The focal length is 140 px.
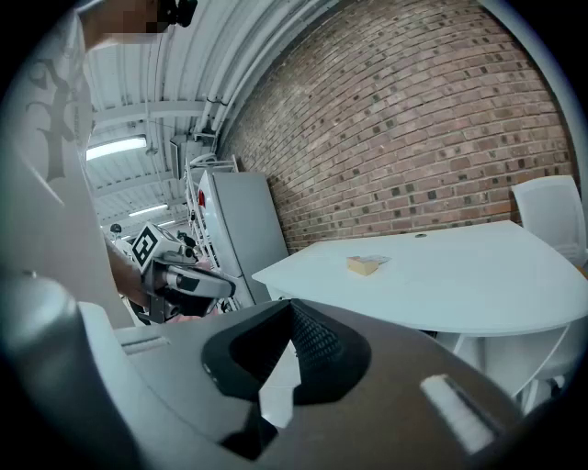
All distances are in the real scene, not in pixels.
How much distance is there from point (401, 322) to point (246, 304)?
45.33 inches

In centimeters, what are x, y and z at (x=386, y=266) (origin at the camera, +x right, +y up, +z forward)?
(31.9, -11.5, 41.3)

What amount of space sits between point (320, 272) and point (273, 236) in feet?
2.51

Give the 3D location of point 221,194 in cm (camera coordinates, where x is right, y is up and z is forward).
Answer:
(-54.4, 29.9, 97.7)

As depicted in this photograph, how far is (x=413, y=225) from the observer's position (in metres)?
0.60

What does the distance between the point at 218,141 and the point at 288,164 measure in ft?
6.30

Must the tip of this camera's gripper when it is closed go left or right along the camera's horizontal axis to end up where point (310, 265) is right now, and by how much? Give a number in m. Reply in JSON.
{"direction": "right", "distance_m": 0.097}

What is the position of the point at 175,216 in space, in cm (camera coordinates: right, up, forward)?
(-340.9, 49.2, 333.0)

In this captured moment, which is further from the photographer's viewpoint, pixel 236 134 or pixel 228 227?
pixel 236 134

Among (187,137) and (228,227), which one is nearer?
(228,227)

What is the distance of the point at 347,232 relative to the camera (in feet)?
2.99

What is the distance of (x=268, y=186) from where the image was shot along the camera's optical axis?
4.596 feet

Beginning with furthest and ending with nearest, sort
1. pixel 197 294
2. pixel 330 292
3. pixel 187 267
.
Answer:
pixel 330 292, pixel 187 267, pixel 197 294

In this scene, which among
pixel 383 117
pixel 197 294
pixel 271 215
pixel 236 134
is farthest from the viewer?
pixel 236 134

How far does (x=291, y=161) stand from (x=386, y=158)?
2.380 feet

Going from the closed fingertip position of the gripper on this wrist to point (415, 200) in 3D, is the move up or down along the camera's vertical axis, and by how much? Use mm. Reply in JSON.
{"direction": "up", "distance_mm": 219}

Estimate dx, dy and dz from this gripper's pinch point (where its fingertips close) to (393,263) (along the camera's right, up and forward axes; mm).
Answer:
(354, -54, 302)

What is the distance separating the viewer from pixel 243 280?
1.01m

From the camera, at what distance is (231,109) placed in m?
1.42

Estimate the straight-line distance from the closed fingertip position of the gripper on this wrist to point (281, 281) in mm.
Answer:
503

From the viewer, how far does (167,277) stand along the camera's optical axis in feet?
0.51

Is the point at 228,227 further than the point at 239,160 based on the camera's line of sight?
No

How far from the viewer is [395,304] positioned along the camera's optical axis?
0.25m

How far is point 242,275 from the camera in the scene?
1.02m

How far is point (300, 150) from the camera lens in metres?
0.98

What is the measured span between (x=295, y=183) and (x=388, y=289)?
1.03m

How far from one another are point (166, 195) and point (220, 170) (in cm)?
292.8
